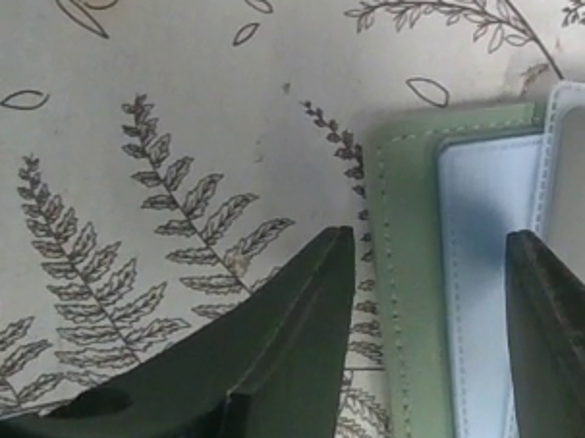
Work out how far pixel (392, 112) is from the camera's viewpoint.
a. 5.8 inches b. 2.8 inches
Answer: a. 5.8 inches
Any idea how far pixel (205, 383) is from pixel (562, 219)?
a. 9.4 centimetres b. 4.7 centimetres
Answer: a. 9.4 centimetres
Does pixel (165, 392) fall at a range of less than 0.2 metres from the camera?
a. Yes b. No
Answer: a. Yes
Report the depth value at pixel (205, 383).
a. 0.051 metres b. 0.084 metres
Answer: b. 0.084 metres
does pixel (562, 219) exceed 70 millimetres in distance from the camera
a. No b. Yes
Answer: b. Yes
